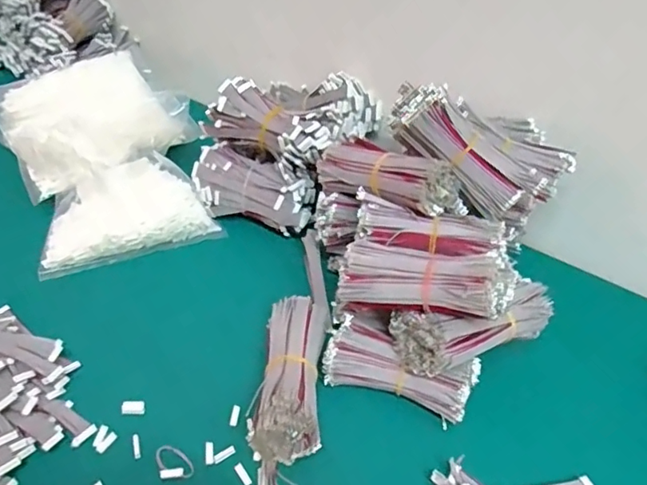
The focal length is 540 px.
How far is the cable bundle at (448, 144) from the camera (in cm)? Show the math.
Opposite edges: (399, 91), (526, 217)
Actual size ≈ 12.0 cm
Apparent size = sqrt((526 - 399)^2 + (217 - 91)^2) = 179 px
Distance = focal length * actual size / apparent size = 540 * 12.0 / 179 = 36.2 cm
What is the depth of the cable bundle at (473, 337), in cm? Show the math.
Opposite edges: (393, 349), (553, 308)
Actual size ≈ 10.8 cm
Apparent size = sqrt((553 - 393)^2 + (349 - 308)^2) = 165 px
Distance = focal length * actual size / apparent size = 540 * 10.8 / 165 = 35.3 cm
